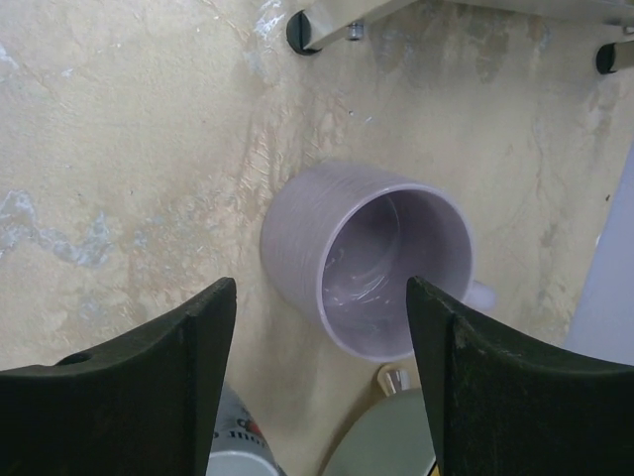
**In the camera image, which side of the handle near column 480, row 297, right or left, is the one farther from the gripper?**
right

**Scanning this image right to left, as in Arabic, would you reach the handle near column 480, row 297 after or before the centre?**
before

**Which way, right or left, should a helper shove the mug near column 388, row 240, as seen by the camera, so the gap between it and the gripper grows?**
right

